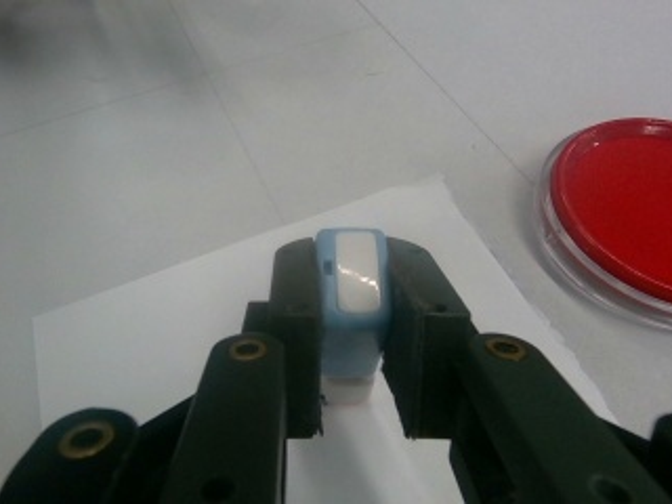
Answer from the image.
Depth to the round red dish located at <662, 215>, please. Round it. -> 15 centimeters
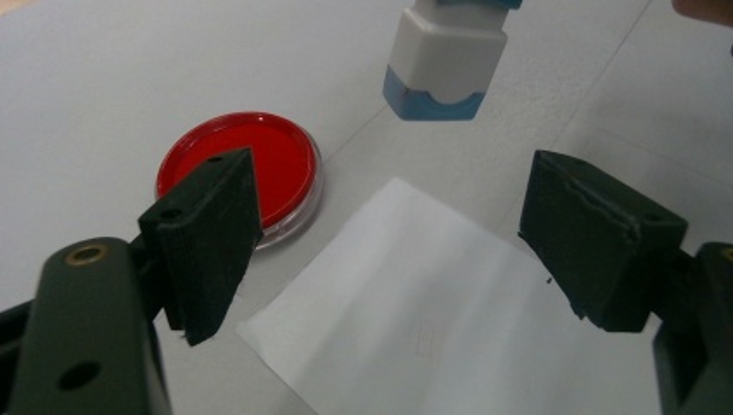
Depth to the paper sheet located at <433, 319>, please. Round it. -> 15 centimeters
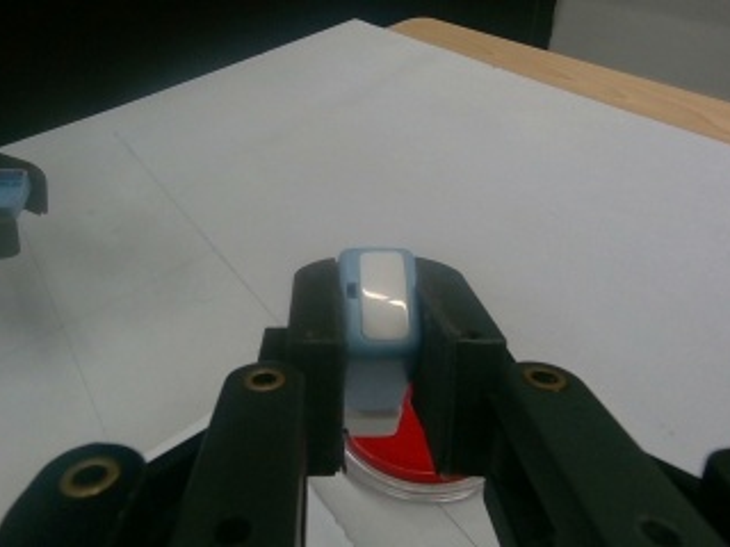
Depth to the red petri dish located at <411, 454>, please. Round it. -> 18 centimeters
